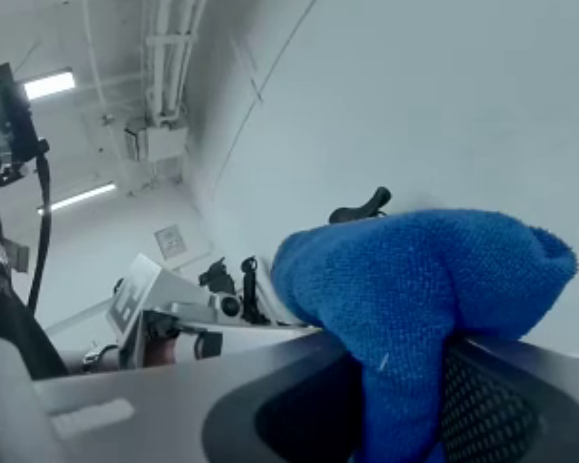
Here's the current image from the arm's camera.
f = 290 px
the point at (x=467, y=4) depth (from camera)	0.66 m
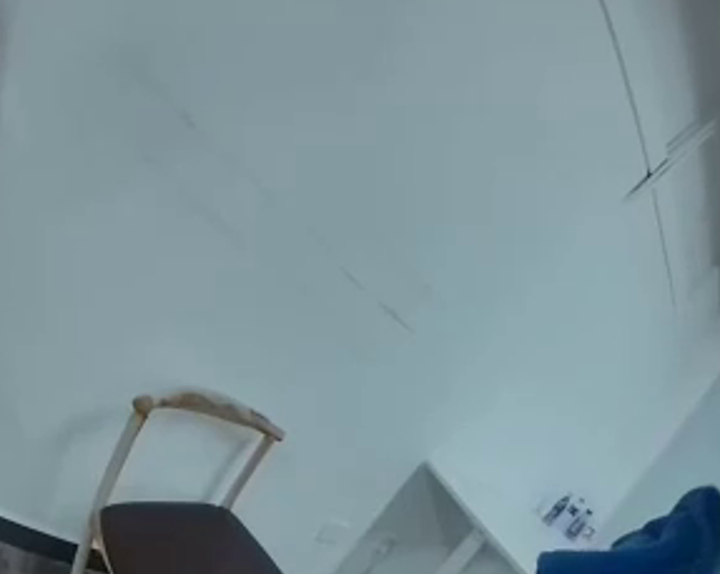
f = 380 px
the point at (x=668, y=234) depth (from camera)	1.41 m
